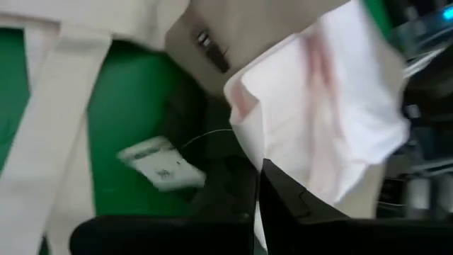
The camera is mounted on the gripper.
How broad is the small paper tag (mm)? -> 28
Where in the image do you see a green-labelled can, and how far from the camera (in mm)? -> Can't see any green-labelled can.
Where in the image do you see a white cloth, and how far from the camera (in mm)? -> (319, 121), 166 mm
